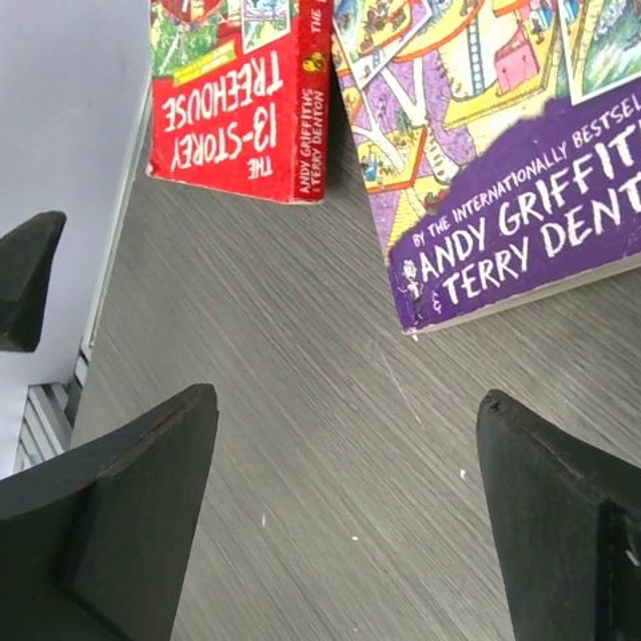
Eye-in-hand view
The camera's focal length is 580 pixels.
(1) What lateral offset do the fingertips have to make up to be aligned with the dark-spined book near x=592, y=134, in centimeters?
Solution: Right 7 centimeters.
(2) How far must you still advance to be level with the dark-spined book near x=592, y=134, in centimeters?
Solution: 6 centimeters.
